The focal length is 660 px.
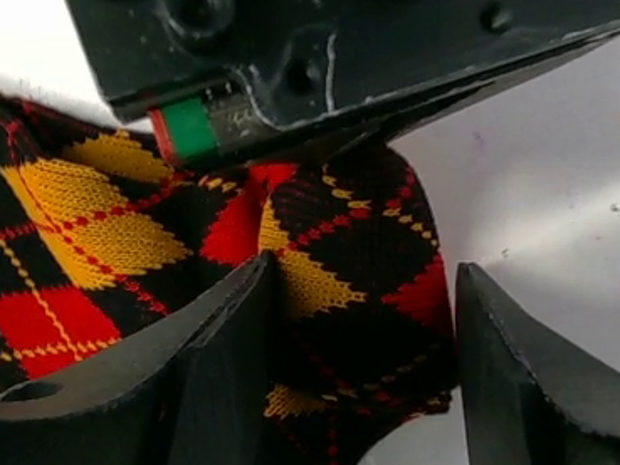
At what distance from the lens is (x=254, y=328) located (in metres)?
0.128

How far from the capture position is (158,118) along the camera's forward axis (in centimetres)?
6.7

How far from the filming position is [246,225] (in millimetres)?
166

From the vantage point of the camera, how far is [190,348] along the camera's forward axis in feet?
0.314

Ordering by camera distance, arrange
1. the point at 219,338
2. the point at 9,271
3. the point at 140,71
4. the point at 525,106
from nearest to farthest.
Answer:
1. the point at 140,71
2. the point at 219,338
3. the point at 525,106
4. the point at 9,271

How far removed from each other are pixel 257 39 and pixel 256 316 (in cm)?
7.7

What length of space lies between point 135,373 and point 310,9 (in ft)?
0.167

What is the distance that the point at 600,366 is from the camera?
0.276 feet

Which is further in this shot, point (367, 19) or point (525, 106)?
point (525, 106)

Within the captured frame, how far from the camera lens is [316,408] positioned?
15.5 cm

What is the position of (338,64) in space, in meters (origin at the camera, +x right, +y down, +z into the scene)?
(0.003, -0.016, 0.062)

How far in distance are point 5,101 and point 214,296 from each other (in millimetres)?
103

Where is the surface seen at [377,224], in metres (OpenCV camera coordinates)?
(0.014, -0.002, 0.136)

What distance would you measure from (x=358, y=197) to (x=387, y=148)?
13 millimetres

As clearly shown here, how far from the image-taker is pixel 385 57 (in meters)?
0.063

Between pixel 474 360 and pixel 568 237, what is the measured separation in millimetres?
62

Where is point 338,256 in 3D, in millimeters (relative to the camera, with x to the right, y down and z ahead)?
(6, 5, 138)

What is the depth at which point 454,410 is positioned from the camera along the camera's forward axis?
16.5 cm

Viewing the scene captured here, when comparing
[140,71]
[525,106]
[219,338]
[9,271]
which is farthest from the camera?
[9,271]

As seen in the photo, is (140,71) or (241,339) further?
(241,339)

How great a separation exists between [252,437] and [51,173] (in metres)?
0.083

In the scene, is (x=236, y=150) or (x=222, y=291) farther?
(x=222, y=291)

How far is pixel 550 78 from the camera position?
16.0cm
